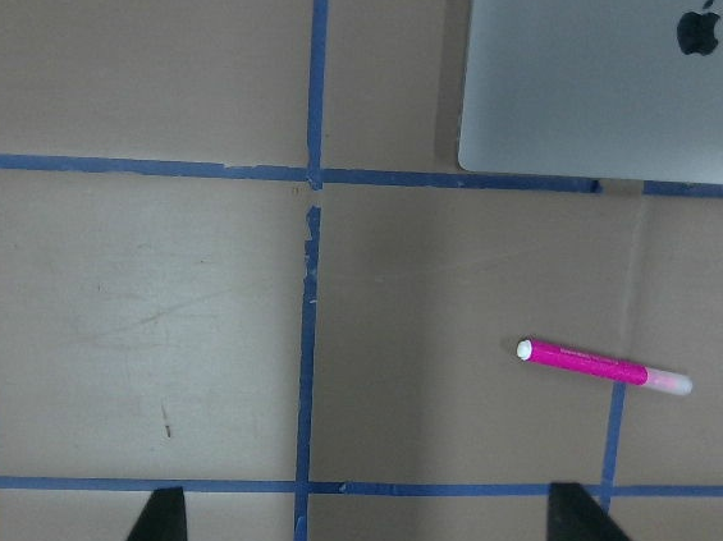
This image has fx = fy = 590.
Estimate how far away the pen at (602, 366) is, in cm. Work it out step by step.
Real size ≈ 14.3 cm
Edges: (517, 346), (691, 387)
Apparent size = √((691 − 517)² + (387 − 346)²) = 179 px
Distance from the camera = focal length × real size ÷ apparent size = 590 × 14.3 ÷ 179 = 47.1 cm
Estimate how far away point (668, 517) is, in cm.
47.8
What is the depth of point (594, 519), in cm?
12.5
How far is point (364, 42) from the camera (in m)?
0.40
